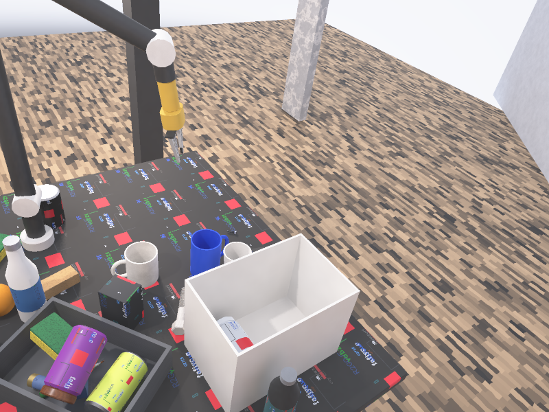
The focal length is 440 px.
The mug at pixel (140, 270) lies at roughly 107.7 cm from the camera.
From the viewpoint, pixel (495, 274) is farther than pixel (18, 402) by approximately 173.5 cm.
The can at pixel (117, 384) lies at roughly 84.3 cm from the camera.
